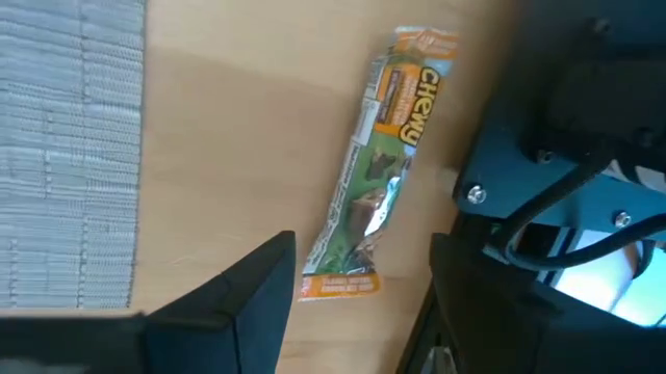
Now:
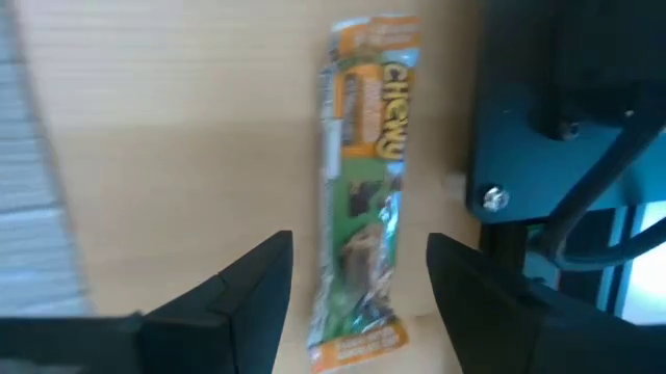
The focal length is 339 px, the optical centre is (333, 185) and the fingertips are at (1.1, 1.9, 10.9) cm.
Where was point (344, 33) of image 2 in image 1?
[403, 36]
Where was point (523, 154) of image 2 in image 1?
[505, 166]
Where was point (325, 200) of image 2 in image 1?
[350, 161]
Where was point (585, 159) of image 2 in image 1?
[545, 181]
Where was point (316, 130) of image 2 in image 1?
[356, 105]
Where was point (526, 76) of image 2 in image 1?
[525, 106]
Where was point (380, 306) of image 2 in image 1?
[365, 258]
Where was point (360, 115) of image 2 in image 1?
[395, 102]
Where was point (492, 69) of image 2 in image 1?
[503, 94]
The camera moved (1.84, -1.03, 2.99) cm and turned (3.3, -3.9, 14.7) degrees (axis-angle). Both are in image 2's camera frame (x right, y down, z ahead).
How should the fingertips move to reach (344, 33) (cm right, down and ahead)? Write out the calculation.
Same point in image 1: (403, 36)
Lens distortion: small
With the camera's turn undone = (403, 36) rotated by (-3.3, 3.9, -14.7) degrees = (388, 41)
Parallax in x = 388 - 344 = 44 px
Pixels from centre = 388 - 333 = 55 px
Depth = (focal length * move right - pixels from centre * move ahead) / parallax = (339 * 1.84 - 55 * 2.99) / 44 = (623.76 - 164.45) / 44 = 459.31 / 44 = 10.4 cm
Right of the camera = (x - centre x) * depth / focal length = (344 - 333) * 10.4 / 339 = 0.3 cm
Down from the camera = (y - centre y) * depth / focal length = (33 - 185) * 10.4 / 339 = -4.7 cm
From the fingertips = (right, down, depth) - fingertips = (0.3, -4.7, 10.4) - (1.1, 1.9, 10.9) = (-0.8, -6.6, -0.5) cm
Is that point where the fingertips would close? no
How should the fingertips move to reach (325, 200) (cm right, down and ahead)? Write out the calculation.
Same point in image 1: (350, 161)
Lens distortion: small
With the camera's turn undone = (350, 161) rotated by (-3.3, 3.9, -14.7) degrees = (369, 174)
Parallax in x = 369 - 325 = 44 px
Pixels from centre = 369 - 333 = 36 px
Depth = (focal length * move right - pixels from centre * move ahead) / parallax = (339 * 1.84 - 36 * 2.99) / 44 = (623.76 - 107.64) / 44 = 516.12 / 44 = 11.7 cm
Right of the camera = (x - centre x) * depth / focal length = (325 - 333) * 11.7 / 339 = -0.3 cm
Down from the camera = (y - centre y) * depth / focal length = (200 - 185) * 11.7 / 339 = 0.5 cm
From the fingertips = (right, down, depth) - fingertips = (-0.3, 0.5, 11.7) - (1.1, 1.9, 10.9) = (-1.4, -1.4, 0.8) cm
Is that point where the fingertips would close? maybe
